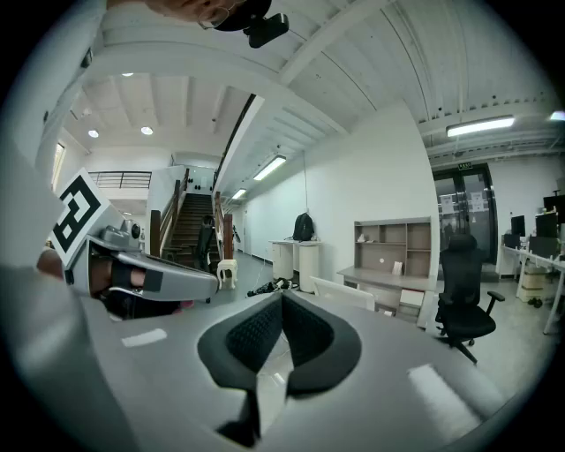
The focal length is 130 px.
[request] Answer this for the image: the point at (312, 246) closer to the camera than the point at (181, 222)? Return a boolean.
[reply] True
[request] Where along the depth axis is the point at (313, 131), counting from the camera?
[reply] ~2.02 m.
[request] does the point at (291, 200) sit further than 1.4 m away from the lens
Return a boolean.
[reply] True
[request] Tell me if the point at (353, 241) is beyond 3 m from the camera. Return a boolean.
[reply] False
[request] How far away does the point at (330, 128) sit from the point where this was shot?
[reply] ~1.90 m.
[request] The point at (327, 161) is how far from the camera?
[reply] ~2.08 m.
